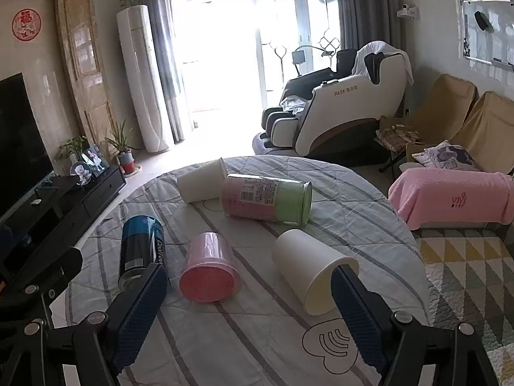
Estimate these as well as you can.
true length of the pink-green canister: 13 centimetres
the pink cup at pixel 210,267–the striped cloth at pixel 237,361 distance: 10 centimetres
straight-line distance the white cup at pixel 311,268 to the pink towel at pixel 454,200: 80 centimetres
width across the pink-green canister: 6 centimetres
